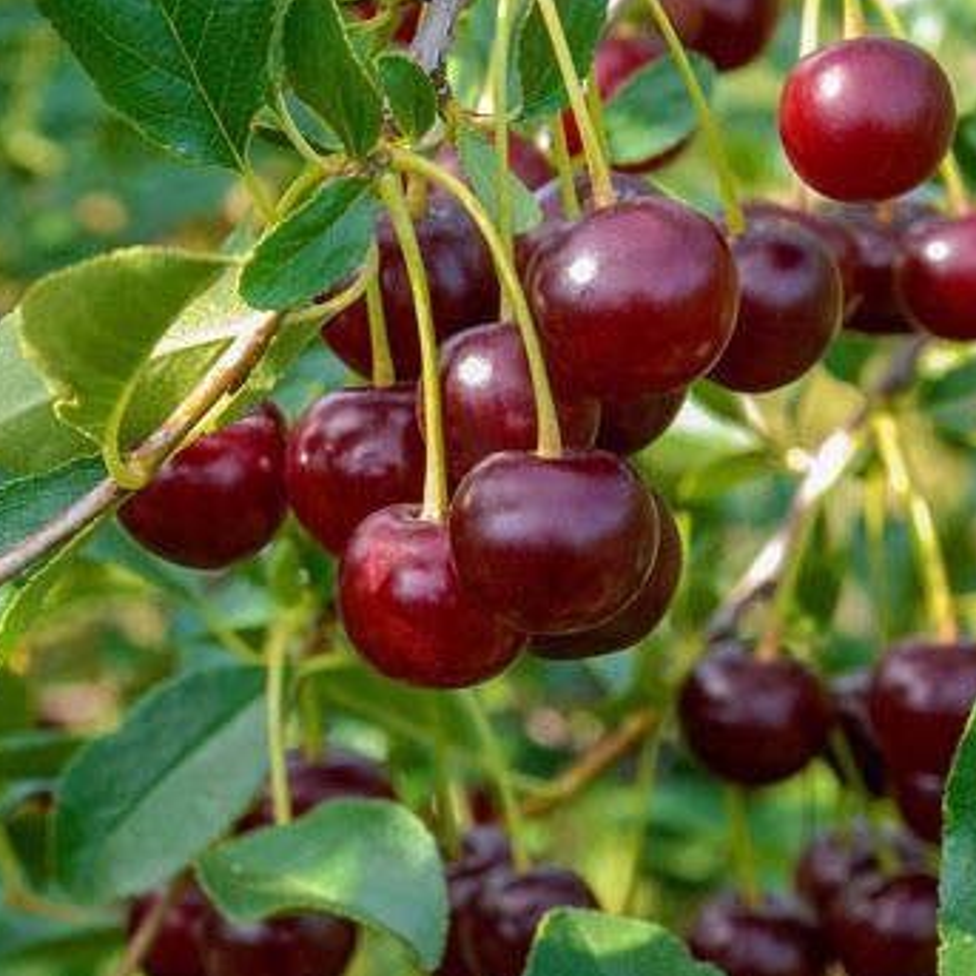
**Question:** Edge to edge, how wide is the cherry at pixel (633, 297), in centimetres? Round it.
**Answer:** 2cm

